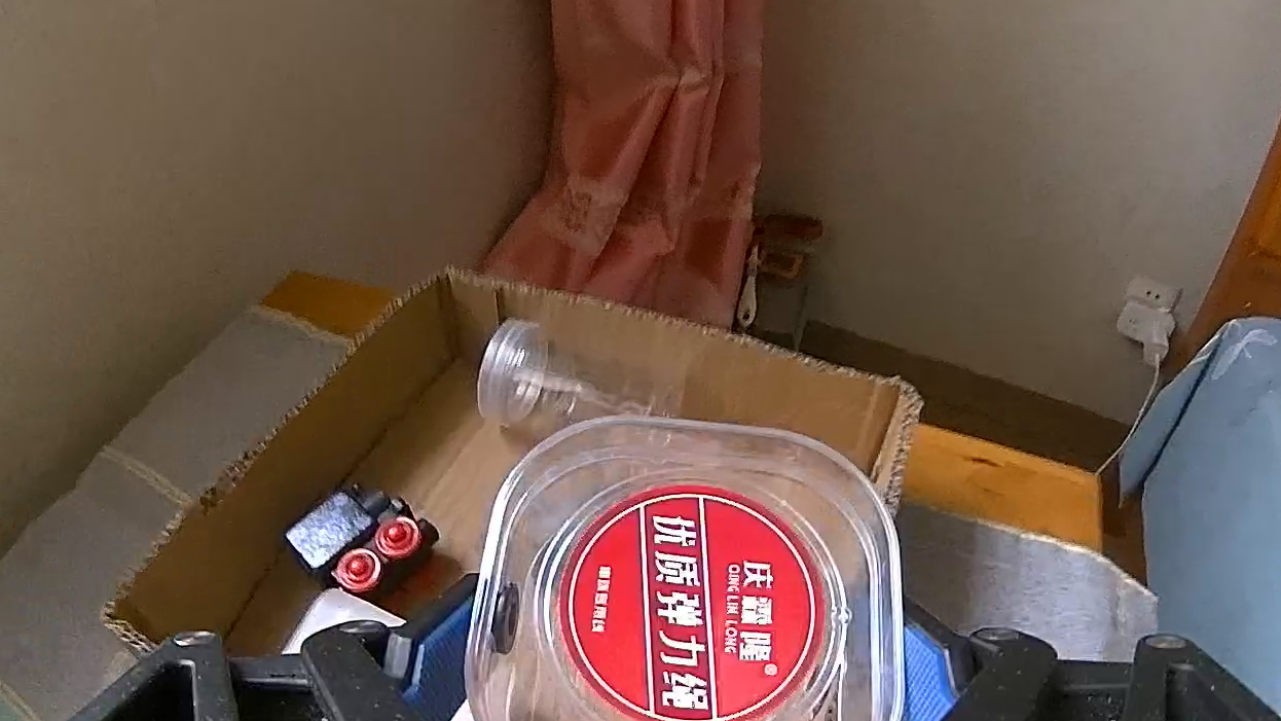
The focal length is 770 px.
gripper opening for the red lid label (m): 0.039
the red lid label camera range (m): 0.113
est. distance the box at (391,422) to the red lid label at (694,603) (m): 0.306
